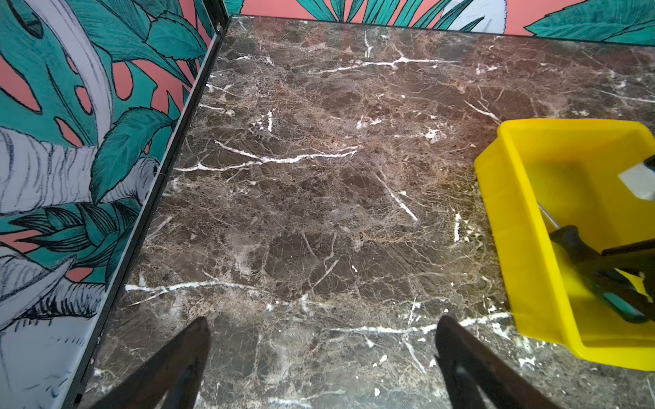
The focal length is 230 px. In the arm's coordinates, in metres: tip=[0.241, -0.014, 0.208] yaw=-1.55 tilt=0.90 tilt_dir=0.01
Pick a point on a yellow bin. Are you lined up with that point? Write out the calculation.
Yellow bin: at (556, 162)
Where the gripper would land, going straight down: (321, 317)
Offset right in the picture: about 0.346 m
Offset up in the picture: about 0.190 m
Picture right, in the arm's axes = (cos(yaw), sin(yaw)) = (cos(-1.55), sin(-1.55)) = (0.021, -1.000)
Picture up, in the arm's axes = (-sin(yaw), cos(yaw)) = (1.000, 0.021)
Move = offset right * picture right + offset up * picture up = 0.346 * (0.021, -1.000) + 0.190 * (1.000, 0.021) = (0.197, -0.342) m
New position = tip + move = (0.241, -0.014) + (0.197, -0.342) = (0.438, -0.356) m
Distance to move = sqrt(0.197^2 + (-0.342)^2) = 0.395 m
Lined up (within 0.02 m)? 0.395 >= 0.02, so no
